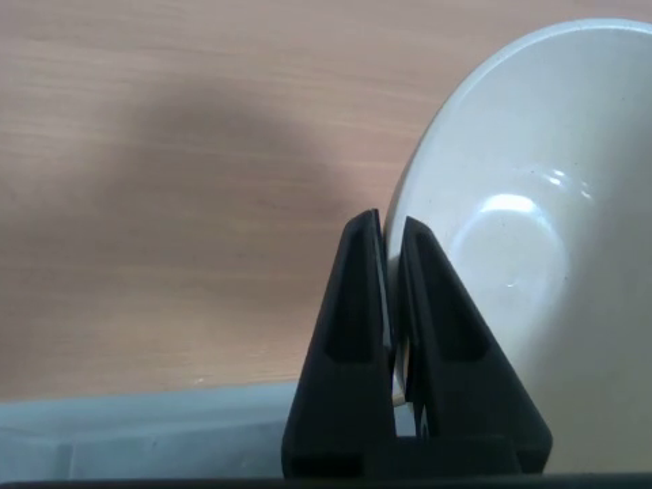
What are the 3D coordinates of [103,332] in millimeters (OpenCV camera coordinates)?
(-105, 41, 216)

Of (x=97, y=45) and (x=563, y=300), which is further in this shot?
(x=97, y=45)

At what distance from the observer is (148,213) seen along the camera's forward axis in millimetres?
249

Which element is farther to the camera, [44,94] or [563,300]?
[44,94]

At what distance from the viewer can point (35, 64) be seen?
0.27 meters

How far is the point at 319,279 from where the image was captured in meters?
0.26

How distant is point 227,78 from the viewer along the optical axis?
12.27 inches

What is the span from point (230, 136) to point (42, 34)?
125 millimetres

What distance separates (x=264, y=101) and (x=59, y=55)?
12.4 centimetres

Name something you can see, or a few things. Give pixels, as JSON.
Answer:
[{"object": "bowl", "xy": [601, 272]}]

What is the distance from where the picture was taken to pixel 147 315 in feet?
0.74

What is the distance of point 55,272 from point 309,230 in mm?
134

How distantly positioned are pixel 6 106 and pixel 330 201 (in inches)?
7.38

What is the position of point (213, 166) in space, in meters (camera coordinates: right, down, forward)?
(-0.068, -0.048, 0.276)

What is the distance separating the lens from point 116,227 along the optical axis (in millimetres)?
240

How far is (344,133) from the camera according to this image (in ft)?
1.06

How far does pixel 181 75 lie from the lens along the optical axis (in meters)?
0.30
